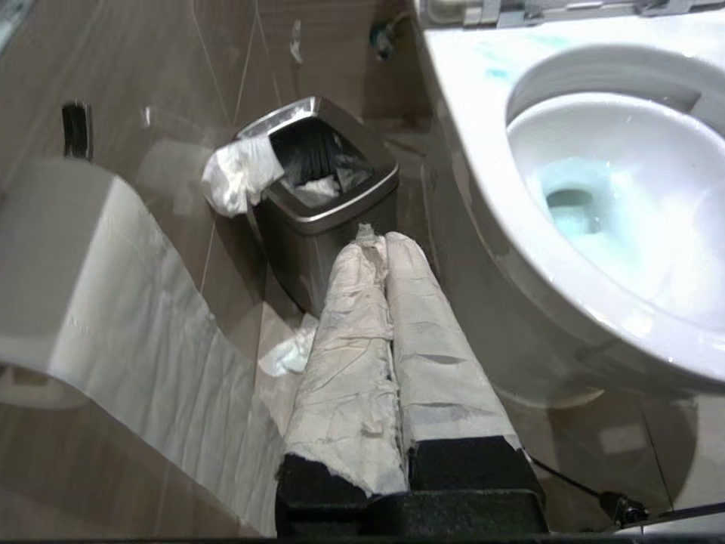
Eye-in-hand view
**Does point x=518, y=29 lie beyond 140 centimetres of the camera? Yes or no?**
No.

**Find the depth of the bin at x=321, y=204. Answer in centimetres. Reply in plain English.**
Somewhere near 69.1 centimetres.

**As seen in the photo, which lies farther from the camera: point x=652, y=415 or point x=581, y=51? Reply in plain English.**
Point x=652, y=415, it's more distant.

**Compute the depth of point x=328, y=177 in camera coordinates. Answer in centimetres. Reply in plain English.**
It's 82.3 centimetres away.

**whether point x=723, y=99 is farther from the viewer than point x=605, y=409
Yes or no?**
No.

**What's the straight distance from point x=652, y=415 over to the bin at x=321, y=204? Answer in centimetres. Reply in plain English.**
Somewhere around 59.6 centimetres.

